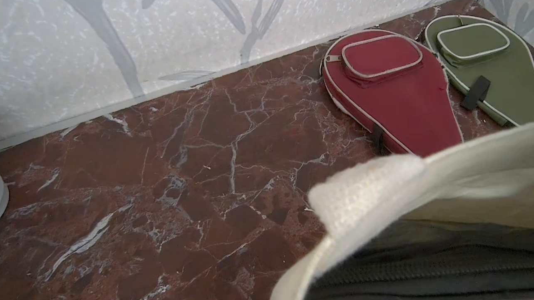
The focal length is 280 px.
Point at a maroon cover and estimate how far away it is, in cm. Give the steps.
Position in the image: (385, 80)
Edge pixels: (342, 110), (445, 77)
Apparent span = sqrt((445 - 342)**2 + (110 - 77)**2) = 108 px
Real span ~ 18.2 cm
Distance from the camera = focal length * real span / apparent span = 280 * 18.2 / 108 = 47.2 cm
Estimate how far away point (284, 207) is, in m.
0.39
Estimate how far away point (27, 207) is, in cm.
37.8
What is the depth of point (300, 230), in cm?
38.0
